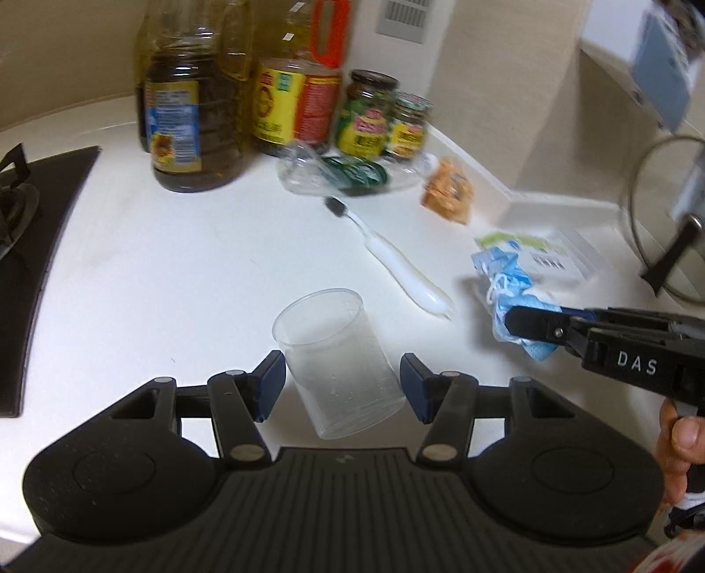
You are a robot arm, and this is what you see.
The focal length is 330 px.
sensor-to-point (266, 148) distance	40 cm
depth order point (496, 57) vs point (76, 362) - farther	point (496, 57)
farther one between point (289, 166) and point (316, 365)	point (289, 166)
